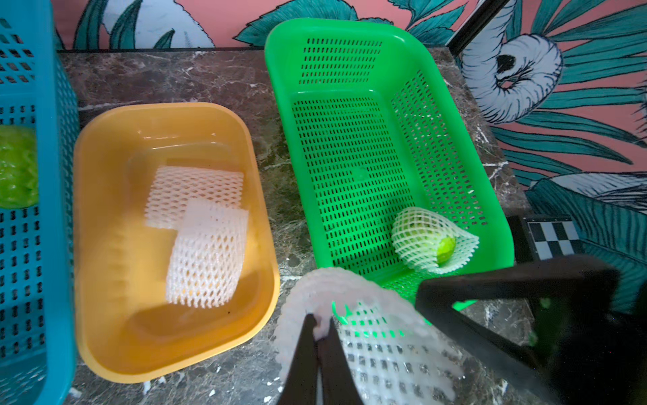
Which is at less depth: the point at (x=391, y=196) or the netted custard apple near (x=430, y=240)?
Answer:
netted custard apple near (x=430, y=240)
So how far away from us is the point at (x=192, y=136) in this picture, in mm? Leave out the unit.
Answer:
296
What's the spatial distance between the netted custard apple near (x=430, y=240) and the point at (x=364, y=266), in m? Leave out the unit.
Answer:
0.096
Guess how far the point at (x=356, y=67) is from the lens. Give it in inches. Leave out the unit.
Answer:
15.0
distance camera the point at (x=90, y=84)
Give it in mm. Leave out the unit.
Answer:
297
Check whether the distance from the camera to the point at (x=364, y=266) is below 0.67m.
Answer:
Yes.
